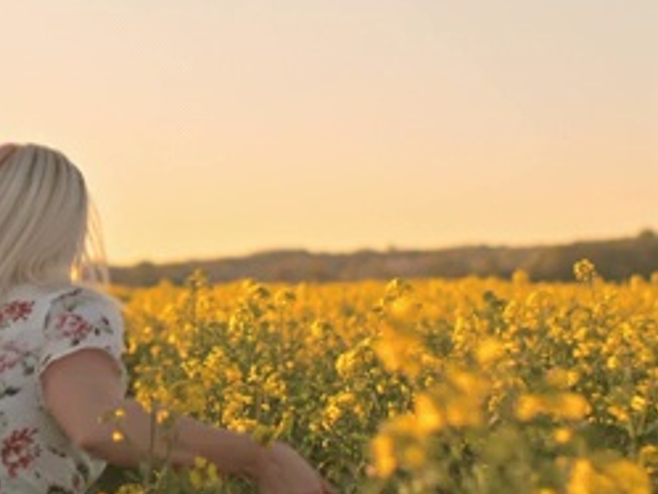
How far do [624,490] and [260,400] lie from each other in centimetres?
306

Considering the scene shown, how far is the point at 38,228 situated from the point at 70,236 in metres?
0.10

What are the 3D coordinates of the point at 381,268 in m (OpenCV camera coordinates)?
(0.92, 0.38, 26.95)

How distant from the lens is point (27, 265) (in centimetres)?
357

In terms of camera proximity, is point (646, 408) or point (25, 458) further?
point (646, 408)

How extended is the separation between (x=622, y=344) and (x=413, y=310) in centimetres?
282

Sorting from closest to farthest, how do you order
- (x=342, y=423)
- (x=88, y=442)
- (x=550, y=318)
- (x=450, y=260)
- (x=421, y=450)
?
(x=421, y=450), (x=88, y=442), (x=342, y=423), (x=550, y=318), (x=450, y=260)

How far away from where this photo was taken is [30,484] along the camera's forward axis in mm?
3508

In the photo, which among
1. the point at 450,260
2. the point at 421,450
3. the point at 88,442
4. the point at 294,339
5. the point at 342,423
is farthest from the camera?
the point at 450,260

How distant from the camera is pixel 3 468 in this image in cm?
348

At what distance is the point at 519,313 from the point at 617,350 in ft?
2.14

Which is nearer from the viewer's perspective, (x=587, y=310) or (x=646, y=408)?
(x=646, y=408)

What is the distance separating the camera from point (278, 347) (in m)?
7.11

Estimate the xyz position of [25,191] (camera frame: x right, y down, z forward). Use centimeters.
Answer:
(-72, -13, 353)

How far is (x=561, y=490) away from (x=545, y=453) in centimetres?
87

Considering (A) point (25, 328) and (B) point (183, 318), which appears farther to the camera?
(B) point (183, 318)

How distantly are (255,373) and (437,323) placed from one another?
349cm

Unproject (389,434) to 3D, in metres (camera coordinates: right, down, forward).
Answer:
(0.09, 0.29, 2.31)

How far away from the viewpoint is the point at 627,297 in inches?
451

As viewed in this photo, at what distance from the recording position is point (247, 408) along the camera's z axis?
214 inches

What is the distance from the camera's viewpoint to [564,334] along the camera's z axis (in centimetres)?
661

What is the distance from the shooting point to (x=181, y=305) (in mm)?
9384

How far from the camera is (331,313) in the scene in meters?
11.3
